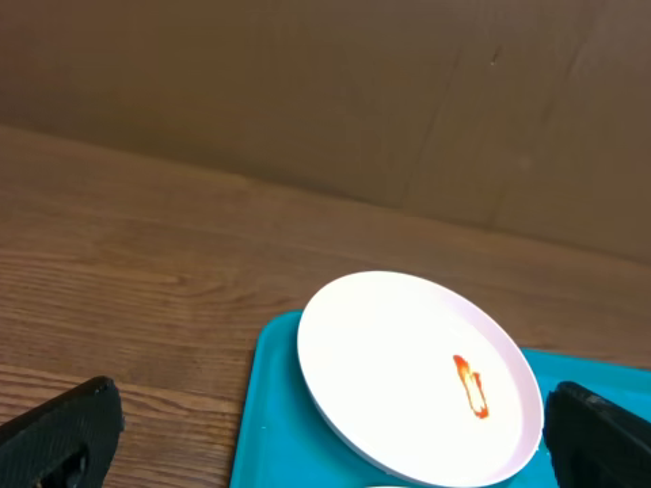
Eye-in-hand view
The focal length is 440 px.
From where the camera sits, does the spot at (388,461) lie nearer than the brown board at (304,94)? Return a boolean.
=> true
